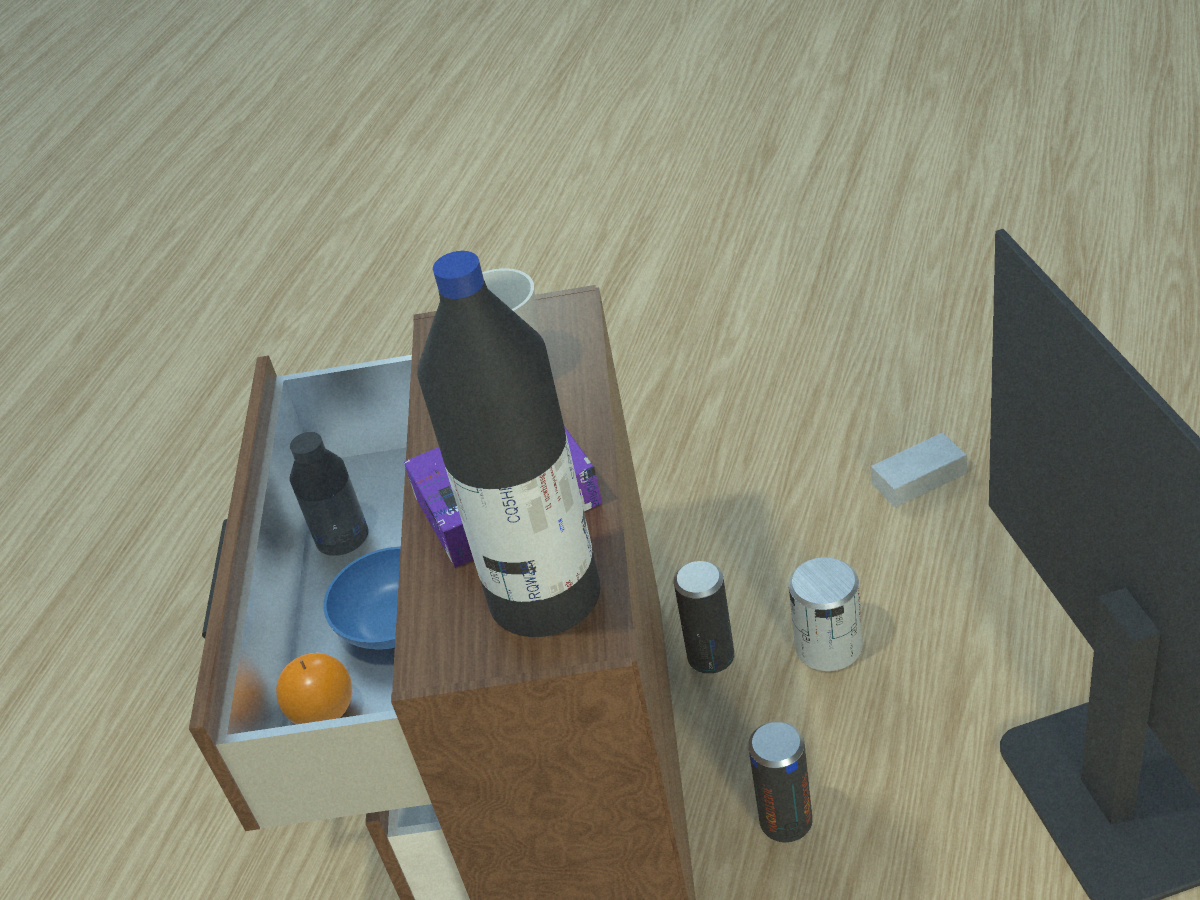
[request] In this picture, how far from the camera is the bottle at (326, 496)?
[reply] 1.38 m
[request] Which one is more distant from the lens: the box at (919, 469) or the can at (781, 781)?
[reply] the box
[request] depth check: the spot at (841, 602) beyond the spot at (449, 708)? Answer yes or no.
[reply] yes
